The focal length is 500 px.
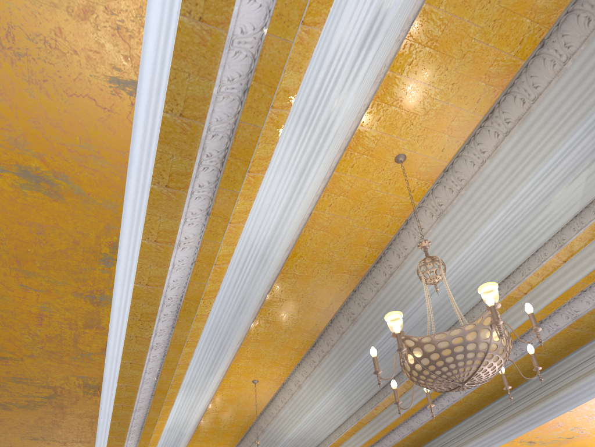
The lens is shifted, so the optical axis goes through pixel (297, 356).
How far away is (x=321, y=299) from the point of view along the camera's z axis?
5.63m

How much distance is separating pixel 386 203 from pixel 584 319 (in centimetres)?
198

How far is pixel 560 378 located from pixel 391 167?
259 centimetres

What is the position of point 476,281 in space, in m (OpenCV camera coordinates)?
(1.67, -0.70, 4.64)

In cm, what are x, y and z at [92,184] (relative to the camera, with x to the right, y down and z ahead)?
(-82, -69, 198)

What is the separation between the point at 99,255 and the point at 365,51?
6.16 feet

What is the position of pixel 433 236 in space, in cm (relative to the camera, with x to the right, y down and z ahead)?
(123, -110, 451)

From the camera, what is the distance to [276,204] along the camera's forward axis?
3712mm

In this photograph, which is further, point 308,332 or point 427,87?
point 308,332

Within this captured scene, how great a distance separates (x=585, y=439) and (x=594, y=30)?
12.8ft

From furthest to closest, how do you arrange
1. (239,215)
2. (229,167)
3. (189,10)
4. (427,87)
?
(427,87), (239,215), (229,167), (189,10)

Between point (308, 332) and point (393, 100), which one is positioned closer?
point (393, 100)

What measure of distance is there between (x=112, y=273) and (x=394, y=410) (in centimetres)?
441

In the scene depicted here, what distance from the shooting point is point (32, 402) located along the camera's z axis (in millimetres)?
3551

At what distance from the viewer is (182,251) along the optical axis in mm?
3200

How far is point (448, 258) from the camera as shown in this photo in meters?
4.49

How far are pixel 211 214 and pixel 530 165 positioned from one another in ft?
7.86

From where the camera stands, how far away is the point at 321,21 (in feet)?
7.67

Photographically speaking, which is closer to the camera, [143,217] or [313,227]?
[143,217]

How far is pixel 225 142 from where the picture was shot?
2585 millimetres

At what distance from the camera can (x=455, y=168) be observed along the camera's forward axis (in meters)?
4.10

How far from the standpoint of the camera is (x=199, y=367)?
5717 mm

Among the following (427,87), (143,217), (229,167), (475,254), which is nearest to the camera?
(143,217)
